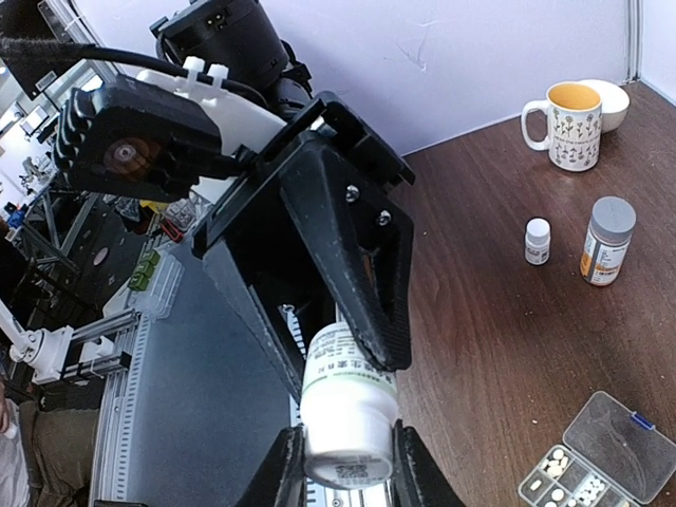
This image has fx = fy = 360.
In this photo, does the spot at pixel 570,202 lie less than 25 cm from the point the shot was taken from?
nope
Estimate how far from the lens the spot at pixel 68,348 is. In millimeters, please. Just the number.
696
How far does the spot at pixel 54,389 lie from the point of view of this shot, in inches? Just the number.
25.9
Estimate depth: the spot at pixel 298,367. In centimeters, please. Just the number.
12.0
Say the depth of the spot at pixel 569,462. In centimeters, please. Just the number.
26.7
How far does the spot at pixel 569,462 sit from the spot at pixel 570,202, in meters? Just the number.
0.356
